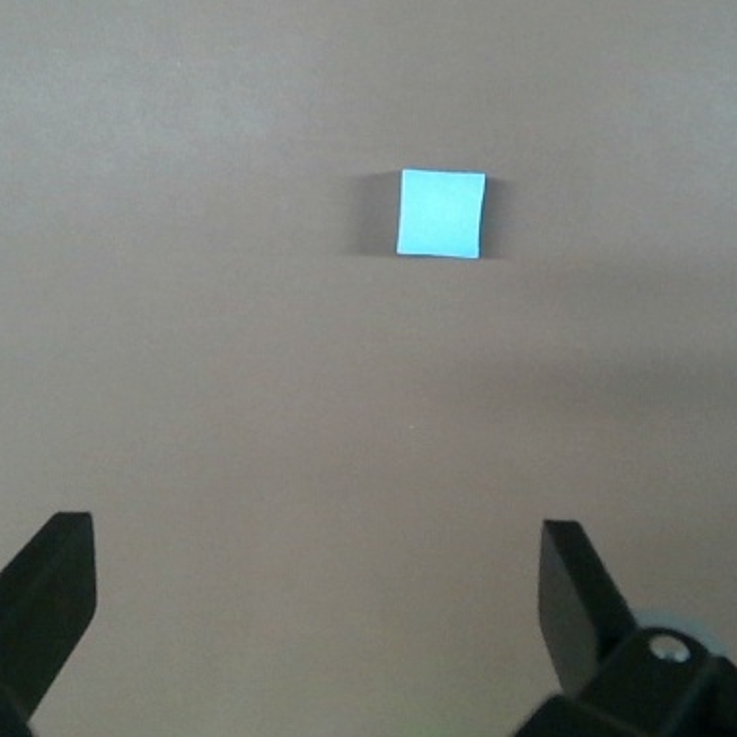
What translation, sideways and vertical only, points the jaws at the sky-blue block (millimeters)? Use signs: + is right and up. (64, 83)
Still short of the sky-blue block after the jaws advance 240mm straight ahead? yes
